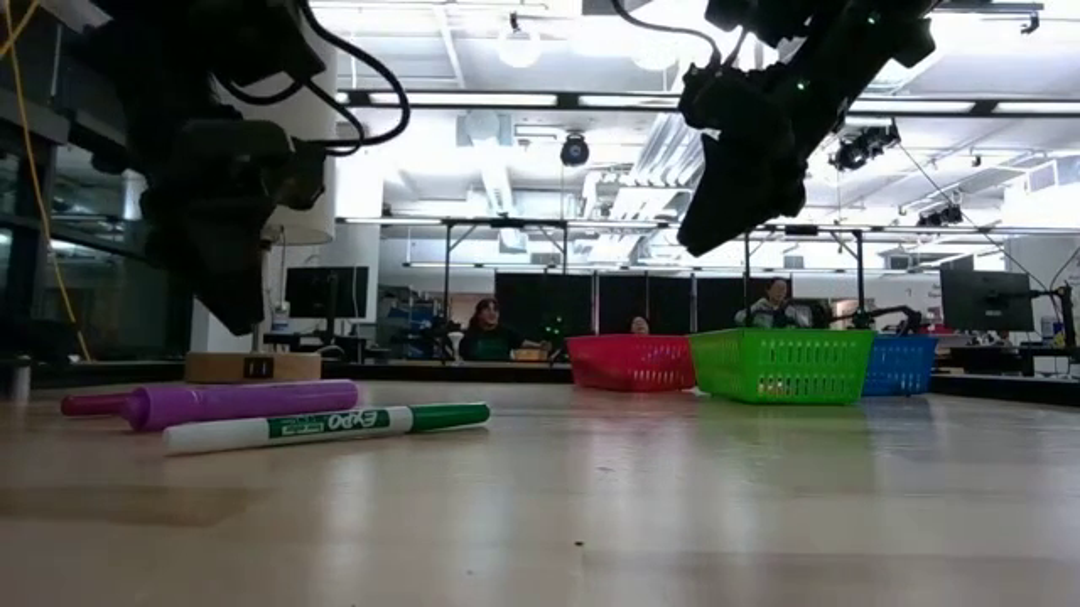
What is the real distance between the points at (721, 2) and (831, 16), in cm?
7.6
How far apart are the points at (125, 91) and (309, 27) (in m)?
0.119
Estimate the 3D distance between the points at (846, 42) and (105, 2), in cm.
49.2
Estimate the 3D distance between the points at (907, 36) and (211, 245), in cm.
47.5
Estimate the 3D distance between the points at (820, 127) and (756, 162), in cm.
6.7
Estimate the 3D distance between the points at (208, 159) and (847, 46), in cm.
40.4
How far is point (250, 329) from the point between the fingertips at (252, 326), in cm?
1.4
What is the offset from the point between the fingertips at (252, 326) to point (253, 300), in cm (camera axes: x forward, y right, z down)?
-1.4, 0.9, -1.6
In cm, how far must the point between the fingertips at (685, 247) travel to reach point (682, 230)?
2.5
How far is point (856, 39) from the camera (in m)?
0.375
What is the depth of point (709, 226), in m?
0.407
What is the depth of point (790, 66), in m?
0.395
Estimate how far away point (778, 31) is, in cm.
41.1
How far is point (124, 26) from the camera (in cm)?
33.9
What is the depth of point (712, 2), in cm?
41.5
